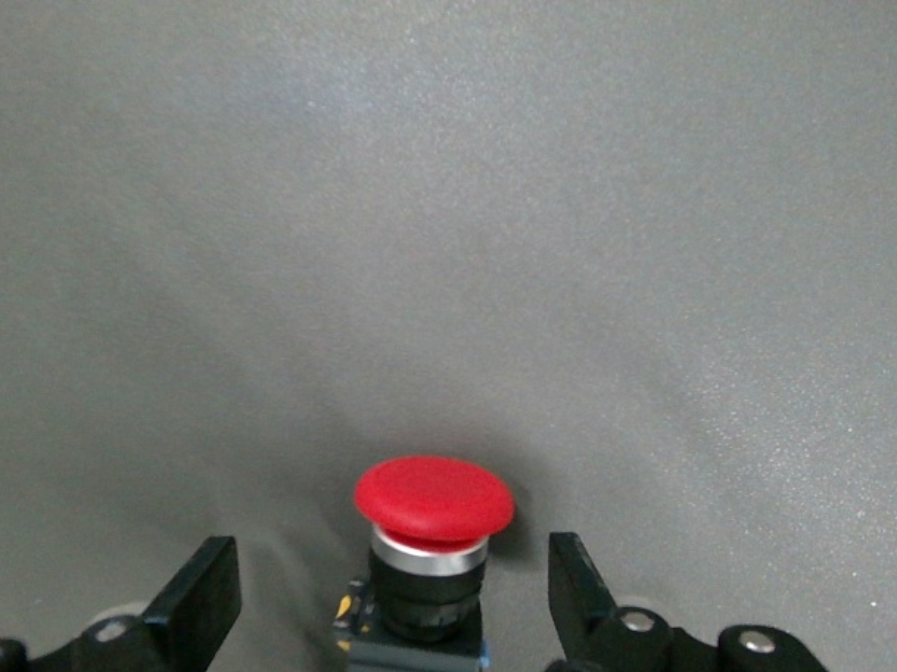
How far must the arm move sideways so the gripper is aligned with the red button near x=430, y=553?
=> Right by 10 mm.
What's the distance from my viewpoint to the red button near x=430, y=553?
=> 128 mm.
